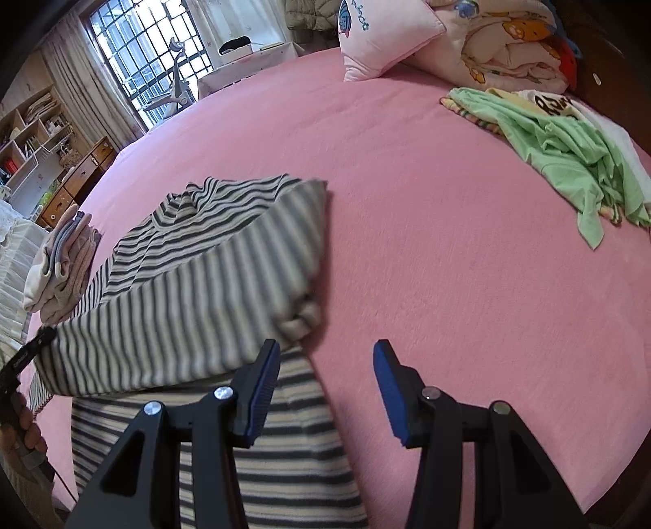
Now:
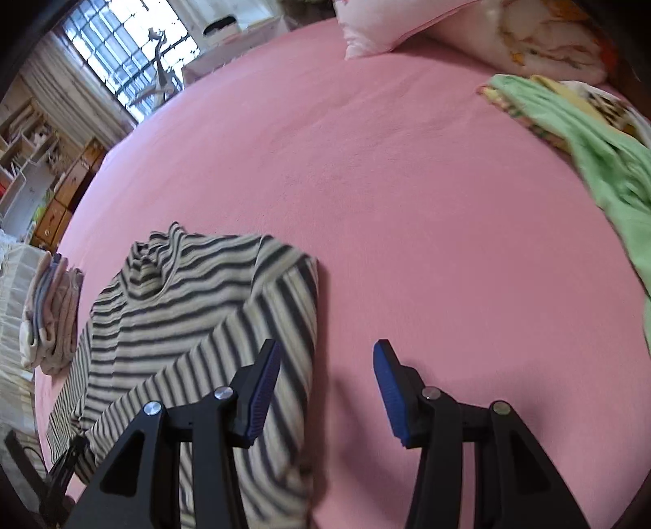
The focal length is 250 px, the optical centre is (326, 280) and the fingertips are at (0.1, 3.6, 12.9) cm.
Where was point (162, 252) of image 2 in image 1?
[198, 193]
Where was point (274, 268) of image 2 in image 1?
[291, 187]
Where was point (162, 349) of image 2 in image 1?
[191, 249]
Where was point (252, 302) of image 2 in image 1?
[276, 202]
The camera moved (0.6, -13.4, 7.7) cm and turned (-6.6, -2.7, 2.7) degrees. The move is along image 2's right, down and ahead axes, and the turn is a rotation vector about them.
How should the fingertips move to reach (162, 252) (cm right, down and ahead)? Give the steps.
Same point in image 1: (198, 193)
Lens distortion: too large to triangulate
Estimated depth ≈ 25.6 cm
Right of the camera ≈ -20.0 cm
Down from the camera ≈ -3.4 cm
Offset = (right, down, depth) − fingertips = (-20.0, -3.4, 25.6) − (0.1, 3.6, 12.9) = (-20.1, -7.0, 12.7) cm
Would the fingertips close on that exact spot? no
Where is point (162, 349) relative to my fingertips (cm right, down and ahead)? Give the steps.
Same point in image 1: (191, 249)
Lens distortion: too large to triangulate
Estimated depth ≈ 20.6 cm
Right of the camera ≈ -16.7 cm
Down from the camera ≈ 7.0 cm
Offset = (right, down, depth) − fingertips = (-16.7, 7.0, 20.6) − (0.1, 3.6, 12.9) = (-16.8, 3.4, 7.7) cm
Would the fingertips close on that exact spot? no
